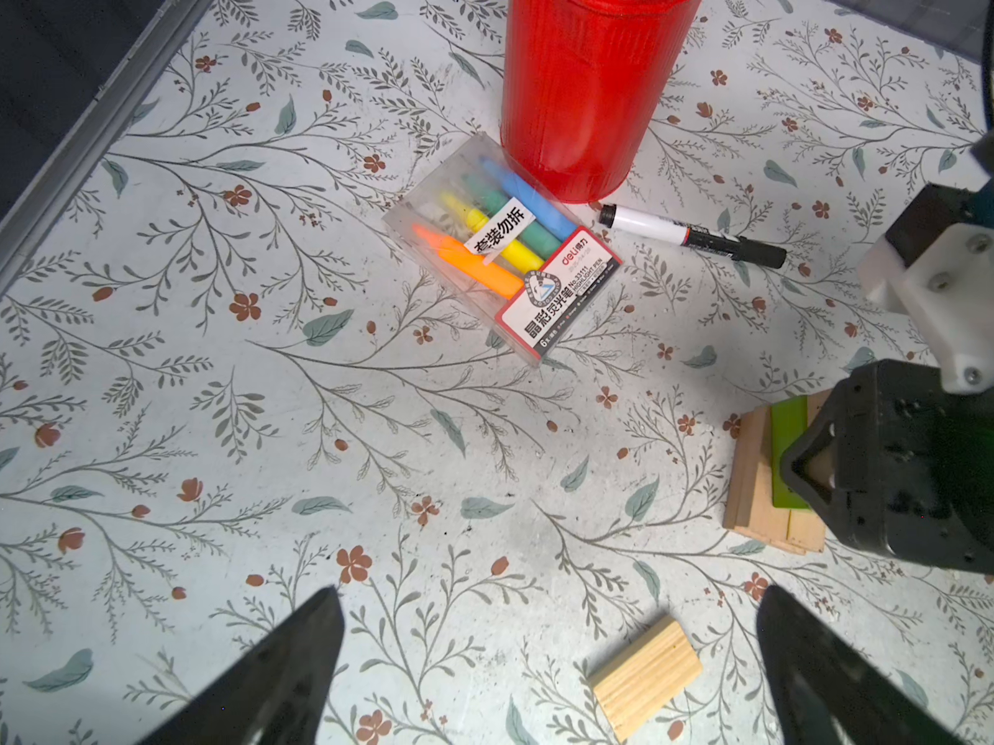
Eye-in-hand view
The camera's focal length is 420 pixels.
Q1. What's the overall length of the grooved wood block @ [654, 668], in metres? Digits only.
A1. 0.059

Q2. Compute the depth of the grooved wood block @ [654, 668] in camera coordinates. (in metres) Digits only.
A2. 0.237

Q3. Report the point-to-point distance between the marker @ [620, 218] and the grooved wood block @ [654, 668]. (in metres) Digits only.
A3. 0.270

